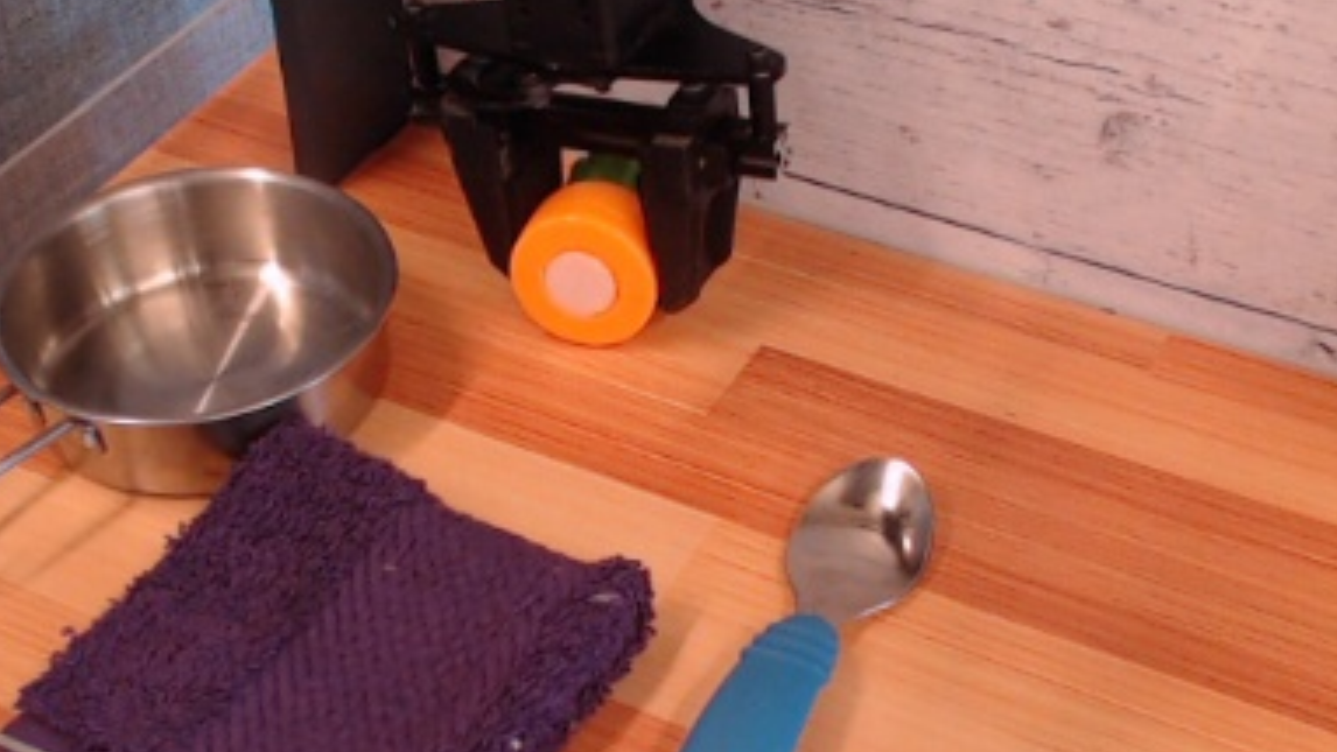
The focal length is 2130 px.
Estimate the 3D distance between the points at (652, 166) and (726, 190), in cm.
3.2
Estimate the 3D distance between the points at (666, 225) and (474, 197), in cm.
5.4
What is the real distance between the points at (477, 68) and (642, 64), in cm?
5.0
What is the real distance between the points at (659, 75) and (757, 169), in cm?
3.2
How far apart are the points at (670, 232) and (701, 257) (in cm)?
1.0
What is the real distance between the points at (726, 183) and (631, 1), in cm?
5.4
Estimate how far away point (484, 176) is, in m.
0.53
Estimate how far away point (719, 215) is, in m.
0.54
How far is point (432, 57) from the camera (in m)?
0.53
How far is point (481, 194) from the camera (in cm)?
53.2
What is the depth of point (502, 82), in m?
0.53
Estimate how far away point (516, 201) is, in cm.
53.9
